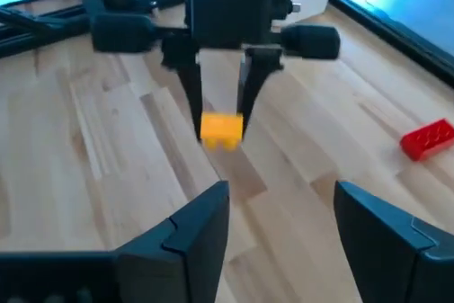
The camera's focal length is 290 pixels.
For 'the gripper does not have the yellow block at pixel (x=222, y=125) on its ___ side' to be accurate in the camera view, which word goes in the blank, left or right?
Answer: right
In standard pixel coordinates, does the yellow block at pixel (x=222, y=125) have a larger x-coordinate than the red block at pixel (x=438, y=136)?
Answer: no
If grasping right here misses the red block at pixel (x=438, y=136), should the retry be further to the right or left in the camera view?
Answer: right
